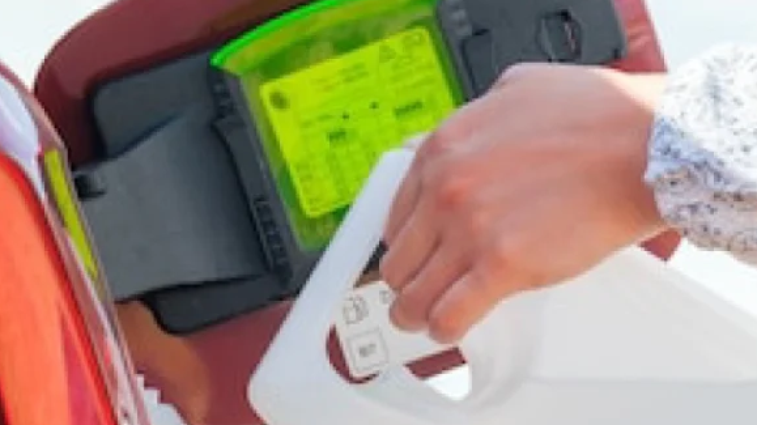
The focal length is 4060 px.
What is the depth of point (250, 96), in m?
1.520
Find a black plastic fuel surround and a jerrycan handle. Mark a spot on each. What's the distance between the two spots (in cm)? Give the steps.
Black plastic fuel surround: at (220, 174), depth ≈ 152.6 cm
Jerrycan handle: at (398, 385), depth ≈ 155.7 cm
Gap in the image plane ≈ 10.3 cm
Depth gap = 155.7 - 152.6 = 3.1 cm
Total distance = √(gap in the image plane² + depth gap²) = √(10.3² + 3.1²) = 10.8 cm
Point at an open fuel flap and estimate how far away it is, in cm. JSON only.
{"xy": [314, 105], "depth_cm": 153.3}
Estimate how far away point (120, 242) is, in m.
1.507
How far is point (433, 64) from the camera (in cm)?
153.3
